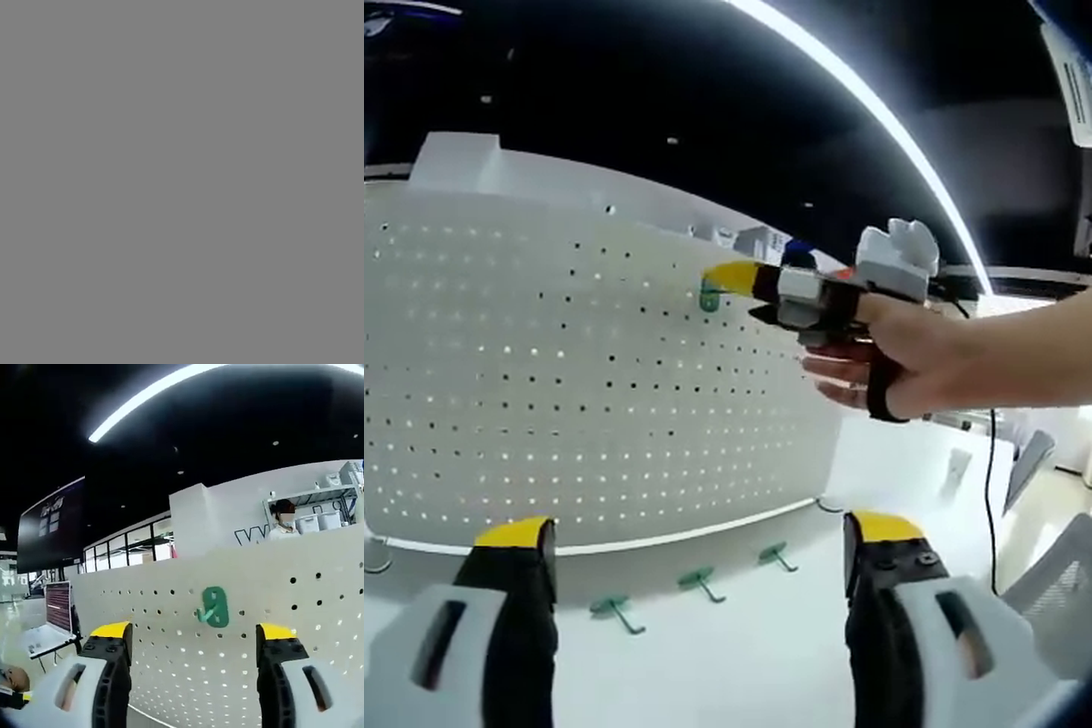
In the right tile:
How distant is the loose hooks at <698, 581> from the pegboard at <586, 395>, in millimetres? 236 millimetres
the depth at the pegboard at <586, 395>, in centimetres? 28.8 centimetres
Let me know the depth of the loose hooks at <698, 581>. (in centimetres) 29.3 centimetres
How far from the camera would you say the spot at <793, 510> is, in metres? 0.507 metres
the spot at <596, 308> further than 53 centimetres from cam nope
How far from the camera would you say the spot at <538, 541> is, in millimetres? 77 millimetres
